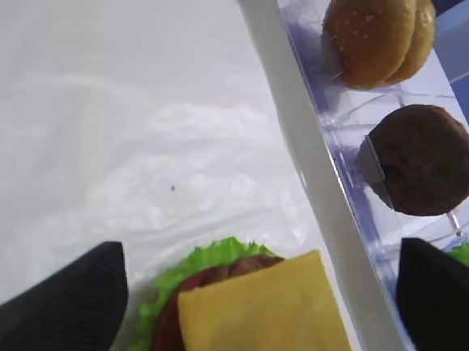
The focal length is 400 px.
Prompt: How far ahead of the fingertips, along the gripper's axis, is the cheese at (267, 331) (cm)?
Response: About 3.3 centimetres.

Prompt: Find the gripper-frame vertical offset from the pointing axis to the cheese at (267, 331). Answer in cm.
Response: Down by 5.6 centimetres.

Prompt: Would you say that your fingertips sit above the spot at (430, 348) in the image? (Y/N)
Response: Y.

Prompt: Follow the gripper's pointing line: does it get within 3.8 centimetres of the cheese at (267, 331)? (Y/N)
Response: N.

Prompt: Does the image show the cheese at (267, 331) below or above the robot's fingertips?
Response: Below.

